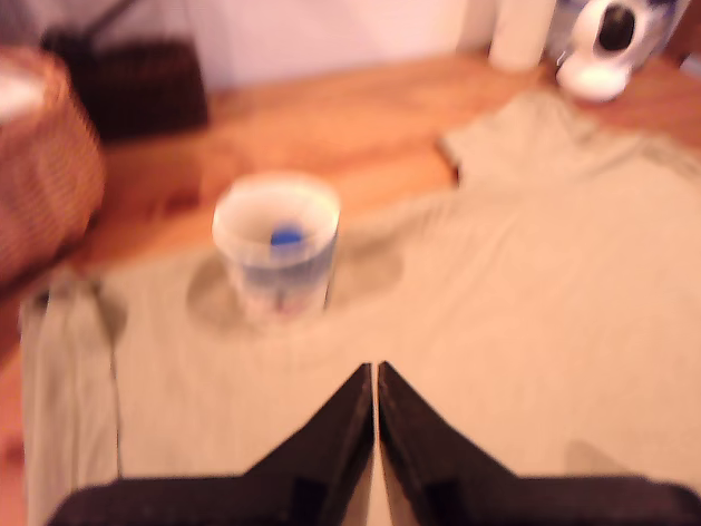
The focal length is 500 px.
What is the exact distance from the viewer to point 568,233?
44.0 cm

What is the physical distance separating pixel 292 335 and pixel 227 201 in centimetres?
10.3

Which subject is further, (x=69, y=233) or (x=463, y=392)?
(x=69, y=233)

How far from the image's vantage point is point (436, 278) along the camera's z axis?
15.71 inches

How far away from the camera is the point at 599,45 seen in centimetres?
58.7

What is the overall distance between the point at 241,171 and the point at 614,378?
37.2 centimetres

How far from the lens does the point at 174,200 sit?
1.534 ft

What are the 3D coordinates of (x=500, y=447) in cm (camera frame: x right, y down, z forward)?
(9.0, 11.0, 30.1)

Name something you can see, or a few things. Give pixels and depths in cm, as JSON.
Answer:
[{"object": "dark blue capsule", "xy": [285, 235], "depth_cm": 35.9}]

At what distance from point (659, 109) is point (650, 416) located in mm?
450

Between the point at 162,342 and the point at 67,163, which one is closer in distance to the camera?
the point at 162,342

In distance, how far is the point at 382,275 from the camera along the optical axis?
1.314 feet

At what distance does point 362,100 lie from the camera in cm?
61.4

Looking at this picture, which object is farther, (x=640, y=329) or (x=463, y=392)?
(x=640, y=329)

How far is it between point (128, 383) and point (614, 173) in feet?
1.550

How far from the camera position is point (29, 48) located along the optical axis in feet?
1.533

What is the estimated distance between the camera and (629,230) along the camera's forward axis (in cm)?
44.3

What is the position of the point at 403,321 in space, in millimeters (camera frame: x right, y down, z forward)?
(39, 43, 367)
